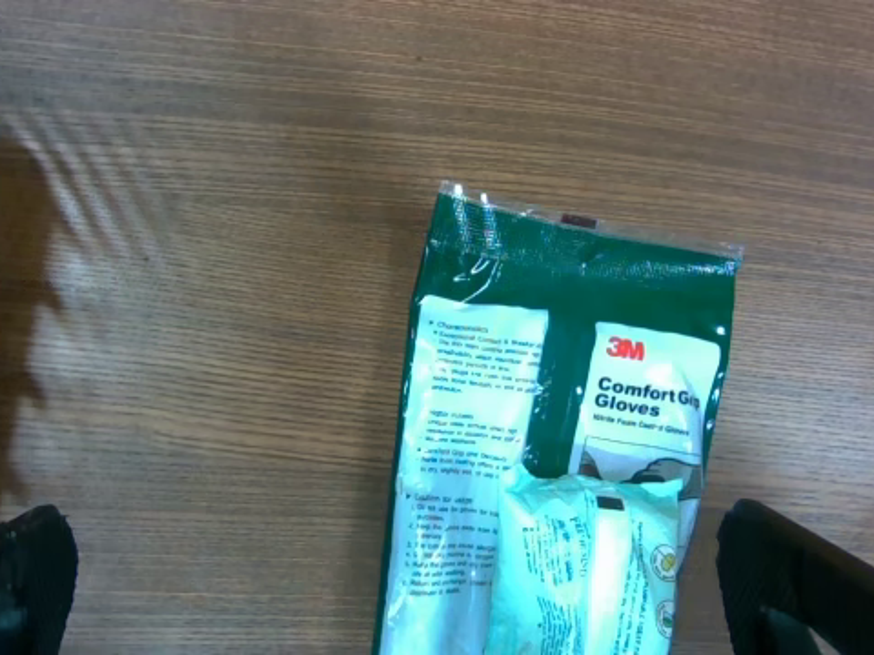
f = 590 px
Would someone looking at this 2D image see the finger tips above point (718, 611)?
yes
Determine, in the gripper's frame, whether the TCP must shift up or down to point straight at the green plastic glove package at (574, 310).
down
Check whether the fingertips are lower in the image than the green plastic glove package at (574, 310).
yes
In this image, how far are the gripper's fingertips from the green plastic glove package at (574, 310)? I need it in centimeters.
approximately 16.0 cm
